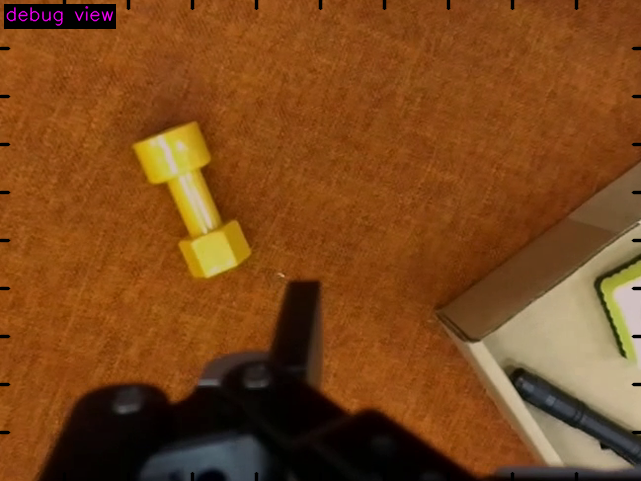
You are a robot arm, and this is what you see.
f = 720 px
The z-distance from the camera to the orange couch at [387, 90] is 35.4 centimeters.
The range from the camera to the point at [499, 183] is 37.0 centimeters.
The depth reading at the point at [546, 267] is 33.9 centimeters.
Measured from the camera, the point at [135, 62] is 33.9 centimeters away.
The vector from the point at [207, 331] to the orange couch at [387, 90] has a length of 14.9 centimeters.
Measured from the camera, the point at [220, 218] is 35.4 centimeters away.
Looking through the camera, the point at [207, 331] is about 36.7 centimeters away.
